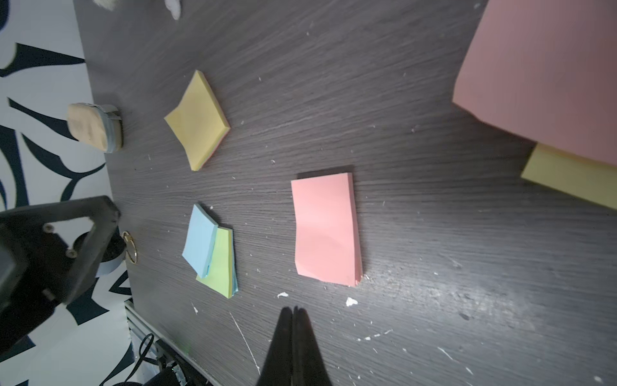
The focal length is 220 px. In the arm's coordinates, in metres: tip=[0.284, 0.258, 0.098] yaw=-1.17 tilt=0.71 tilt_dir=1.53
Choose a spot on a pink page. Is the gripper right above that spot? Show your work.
Pink page: pixel (328, 260)
Going straight down, the gripper lands at: (369, 251)
Error right in the picture ≈ -0.028 m
Error up in the picture ≈ -0.011 m
Picture right, in the arm's axes = (cos(yaw), sin(yaw)) = (cos(-1.17), sin(-1.17)) = (0.390, -0.921)
Picture up, in the arm's axes = (-sin(yaw), cos(yaw)) = (0.921, 0.390)
Move = error right × picture right + error up × picture up = -0.028 × (0.390, -0.921) + (-0.011) × (0.921, 0.390) = (-0.021, 0.021) m
Goal = tip + move = (0.284, 0.258) + (-0.021, 0.021) = (0.263, 0.279) m
Length of the move = √((-0.021)² + 0.021²) = 0.030 m
Lined up (within 0.02 m)? 0.030 ≥ 0.02, so no
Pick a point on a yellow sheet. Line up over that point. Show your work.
Yellow sheet: pixel (547, 173)
Going straight down, the gripper lands at: (369, 251)
Error right in the picture ≈ 0.080 m
Error up in the picture ≈ 0.060 m
Picture right, in the arm's axes = (cos(yaw), sin(yaw)) = (cos(-1.17), sin(-1.17)) = (0.390, -0.921)
Picture up, in the arm's axes = (-sin(yaw), cos(yaw)) = (0.921, 0.390)
Move = error right × picture right + error up × picture up = 0.080 × (0.390, -0.921) + 0.060 × (0.921, 0.390) = (0.086, -0.050) m
Goal = tip + move = (0.284, 0.258) + (0.086, -0.050) = (0.370, 0.208) m
Length of the move = √(0.086² + (-0.050)²) = 0.099 m
Lined up before the move (within 0.02 m)? 0.099 ≥ 0.02, so no
